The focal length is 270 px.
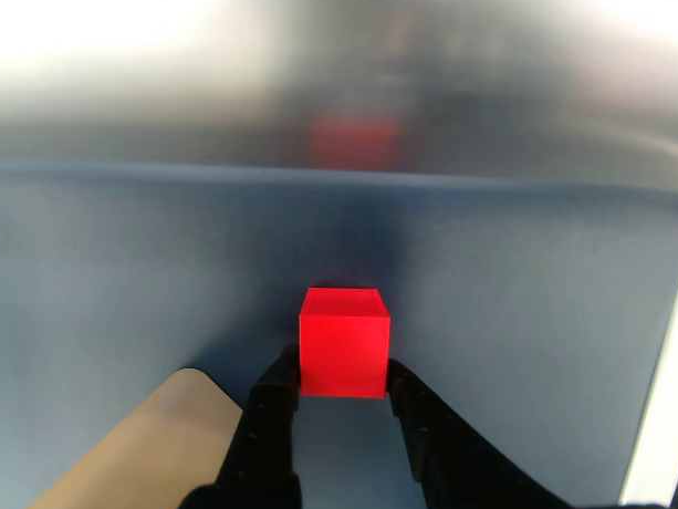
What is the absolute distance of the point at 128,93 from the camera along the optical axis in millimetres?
106

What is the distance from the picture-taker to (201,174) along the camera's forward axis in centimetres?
11.4

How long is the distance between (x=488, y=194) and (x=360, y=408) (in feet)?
0.372

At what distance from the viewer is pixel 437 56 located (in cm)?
10.4

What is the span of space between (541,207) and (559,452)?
0.132 meters

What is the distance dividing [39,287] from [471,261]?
0.669 feet

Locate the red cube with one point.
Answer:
(344, 342)

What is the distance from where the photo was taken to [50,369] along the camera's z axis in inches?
5.38

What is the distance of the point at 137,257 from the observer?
4.77 inches

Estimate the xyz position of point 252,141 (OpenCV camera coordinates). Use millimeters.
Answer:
(-36, -46, 111)

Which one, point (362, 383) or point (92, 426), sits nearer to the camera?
point (362, 383)

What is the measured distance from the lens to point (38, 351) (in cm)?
13.3

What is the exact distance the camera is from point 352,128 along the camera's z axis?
11.1 cm

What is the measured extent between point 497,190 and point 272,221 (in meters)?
0.095

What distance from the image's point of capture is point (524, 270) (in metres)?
0.123

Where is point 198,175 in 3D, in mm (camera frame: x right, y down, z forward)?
(-60, -34, 114)
